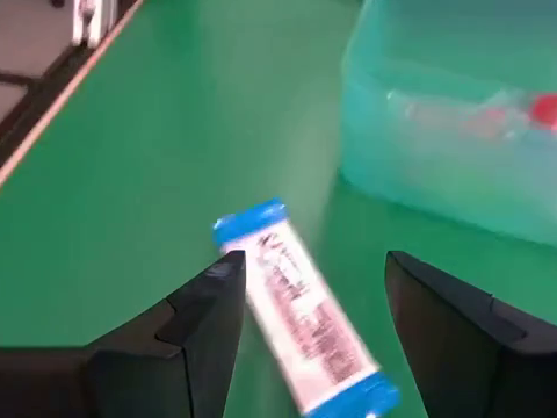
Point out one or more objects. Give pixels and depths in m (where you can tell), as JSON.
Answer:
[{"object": "teal tub", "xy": [500, 129]}, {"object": "blue-and-white bar", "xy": [297, 304], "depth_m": 0.141}]

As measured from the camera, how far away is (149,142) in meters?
0.201

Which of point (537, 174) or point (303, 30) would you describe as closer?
point (537, 174)

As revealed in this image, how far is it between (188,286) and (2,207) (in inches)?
5.75

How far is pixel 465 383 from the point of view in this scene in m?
0.070

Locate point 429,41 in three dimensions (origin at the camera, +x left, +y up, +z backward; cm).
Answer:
(-8.9, 9.9, -21.9)

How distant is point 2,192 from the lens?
0.596 ft

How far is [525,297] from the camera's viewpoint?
0.155 metres

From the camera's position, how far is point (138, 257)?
16.3 cm

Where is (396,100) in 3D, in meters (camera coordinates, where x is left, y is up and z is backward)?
(-0.040, 0.037, -0.127)

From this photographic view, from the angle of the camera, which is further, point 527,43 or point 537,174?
point 527,43

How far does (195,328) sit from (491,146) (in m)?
0.118

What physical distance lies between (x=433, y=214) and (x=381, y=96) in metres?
0.073

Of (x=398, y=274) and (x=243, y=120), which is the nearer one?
(x=398, y=274)

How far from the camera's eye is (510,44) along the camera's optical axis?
209mm

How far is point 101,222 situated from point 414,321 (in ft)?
0.466

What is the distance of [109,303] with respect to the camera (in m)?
0.151

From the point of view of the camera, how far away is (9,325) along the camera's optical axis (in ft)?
0.480
